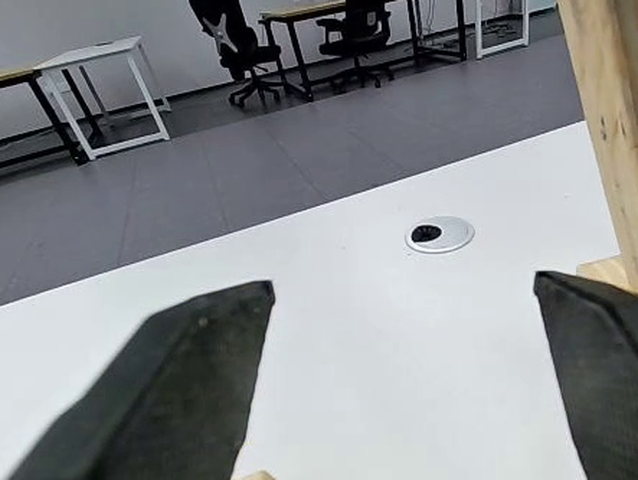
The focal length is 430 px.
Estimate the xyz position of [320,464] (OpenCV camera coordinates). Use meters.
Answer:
(0.001, 0.107, 0.203)

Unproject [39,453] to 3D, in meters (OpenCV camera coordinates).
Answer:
(-0.031, 0.024, 0.052)

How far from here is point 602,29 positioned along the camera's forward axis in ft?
0.51

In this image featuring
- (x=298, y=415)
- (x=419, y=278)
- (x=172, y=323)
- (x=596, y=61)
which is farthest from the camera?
(x=419, y=278)

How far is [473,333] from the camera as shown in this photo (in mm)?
253

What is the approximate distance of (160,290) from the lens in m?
0.39

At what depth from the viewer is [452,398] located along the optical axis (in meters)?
0.21

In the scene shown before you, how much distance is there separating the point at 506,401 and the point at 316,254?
211mm

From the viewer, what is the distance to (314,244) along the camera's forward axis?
0.39 m

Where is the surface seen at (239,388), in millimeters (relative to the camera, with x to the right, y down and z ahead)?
(-15, 28, 84)

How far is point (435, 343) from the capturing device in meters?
0.25

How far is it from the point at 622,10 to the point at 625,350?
5.72 inches

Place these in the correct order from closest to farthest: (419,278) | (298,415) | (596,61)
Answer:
(596,61)
(298,415)
(419,278)

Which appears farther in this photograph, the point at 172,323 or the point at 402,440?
the point at 402,440

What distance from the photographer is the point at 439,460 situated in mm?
188

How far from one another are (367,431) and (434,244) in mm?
179

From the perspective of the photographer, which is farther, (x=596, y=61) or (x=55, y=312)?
(x=55, y=312)

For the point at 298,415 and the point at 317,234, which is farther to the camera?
the point at 317,234

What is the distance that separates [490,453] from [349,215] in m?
0.27

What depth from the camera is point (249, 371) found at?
8.9 centimetres

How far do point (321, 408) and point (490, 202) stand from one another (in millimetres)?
252

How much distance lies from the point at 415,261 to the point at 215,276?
17.3 centimetres

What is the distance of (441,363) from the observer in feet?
0.78
